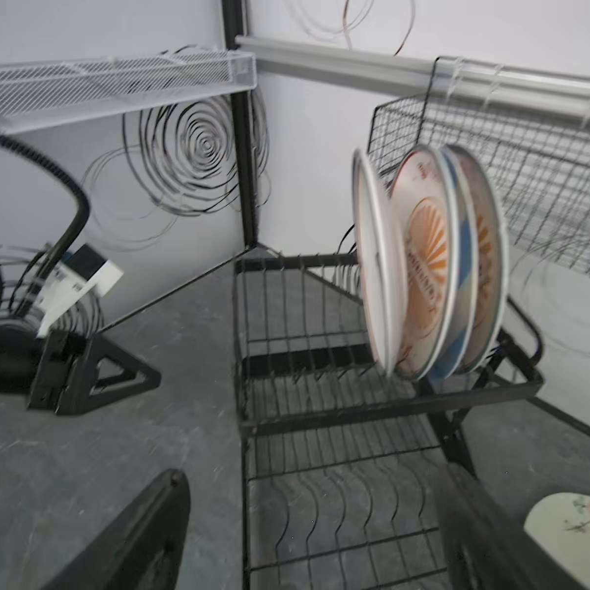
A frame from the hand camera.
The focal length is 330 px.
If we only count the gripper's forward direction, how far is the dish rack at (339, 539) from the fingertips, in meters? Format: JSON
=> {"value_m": 0.162}
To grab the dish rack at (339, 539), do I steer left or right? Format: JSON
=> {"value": "right"}
